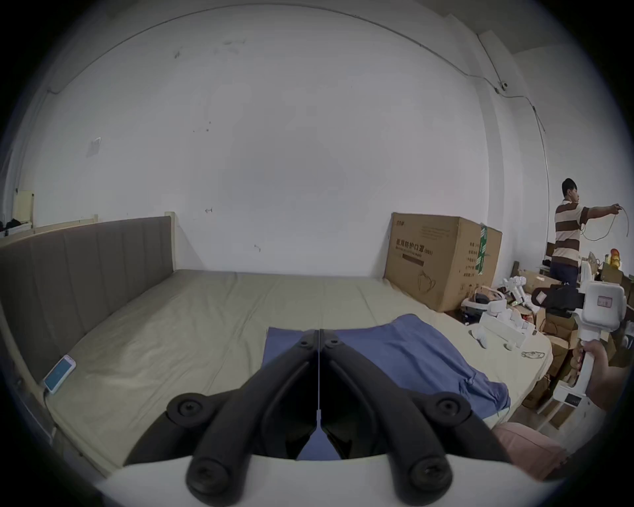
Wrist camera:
I'd like the distance from the camera to pixel 247,241. Report lengths in cm. Answer: 113
I'd like the distance from the camera to pixel 212,133. Report lengths in cm. Answer: 93
I'd like the distance from the camera to pixel 255,167. Report lengths in cm. Answer: 105
